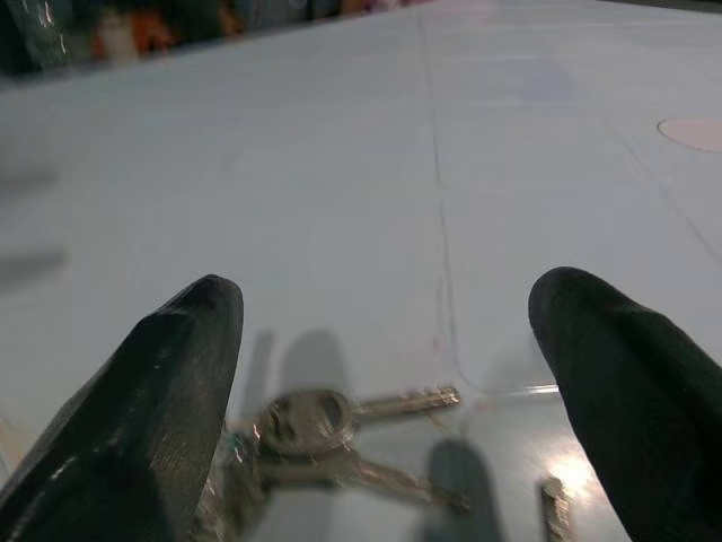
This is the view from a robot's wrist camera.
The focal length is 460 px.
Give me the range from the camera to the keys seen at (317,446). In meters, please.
0.118 meters

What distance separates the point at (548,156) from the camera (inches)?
9.5 inches

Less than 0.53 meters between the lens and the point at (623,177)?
yes

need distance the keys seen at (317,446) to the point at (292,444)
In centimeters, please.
0.6 centimeters

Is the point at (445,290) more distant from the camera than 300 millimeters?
no

